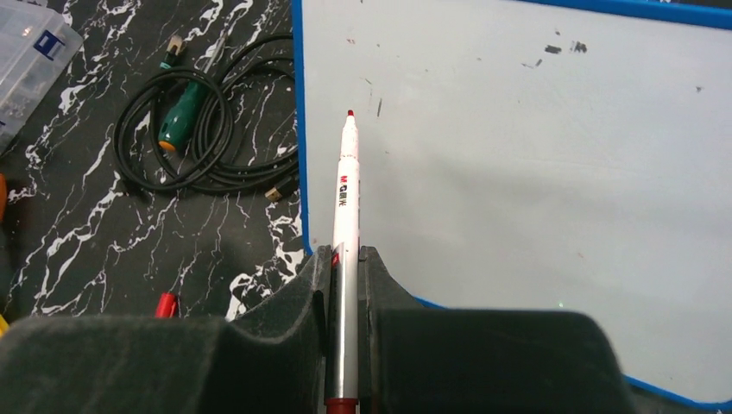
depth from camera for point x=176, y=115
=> 38.3 cm
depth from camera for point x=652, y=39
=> 14.7 cm
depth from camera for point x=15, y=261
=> 38.6 cm
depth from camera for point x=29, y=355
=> 3.2 cm
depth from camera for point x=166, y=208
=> 37.7 cm
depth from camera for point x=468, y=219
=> 22.6 cm
